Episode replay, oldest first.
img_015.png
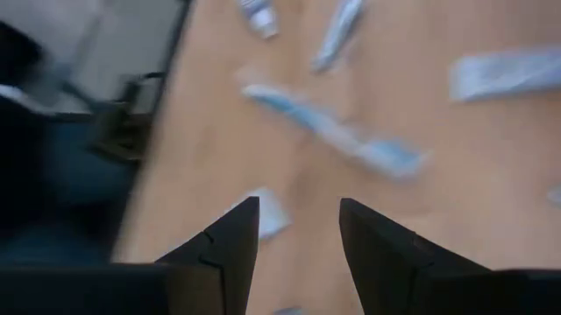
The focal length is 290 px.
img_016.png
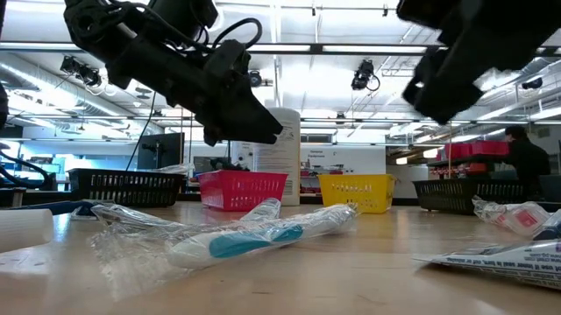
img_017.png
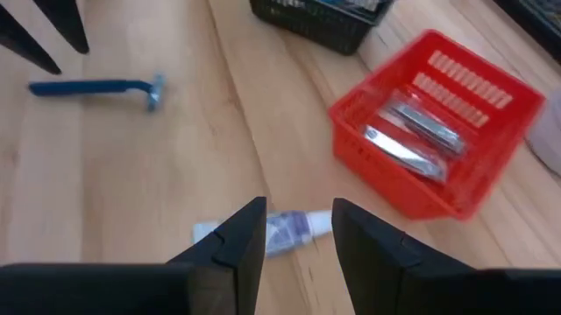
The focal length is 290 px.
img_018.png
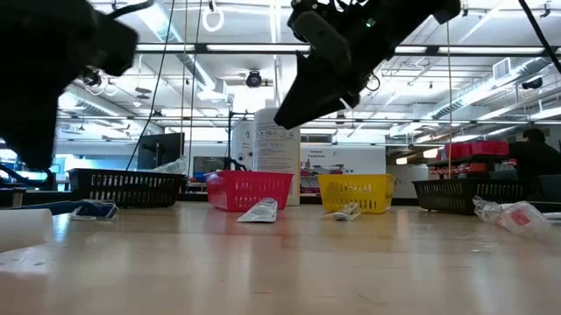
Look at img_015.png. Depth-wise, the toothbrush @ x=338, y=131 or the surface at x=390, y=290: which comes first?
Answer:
The surface at x=390, y=290 is in front.
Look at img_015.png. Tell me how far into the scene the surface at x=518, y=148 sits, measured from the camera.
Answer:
That's 17.7 cm.
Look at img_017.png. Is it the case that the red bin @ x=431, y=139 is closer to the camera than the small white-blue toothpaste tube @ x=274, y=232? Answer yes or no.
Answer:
No.
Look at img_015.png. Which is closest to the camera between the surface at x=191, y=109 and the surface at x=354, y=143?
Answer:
The surface at x=354, y=143 is nearer.
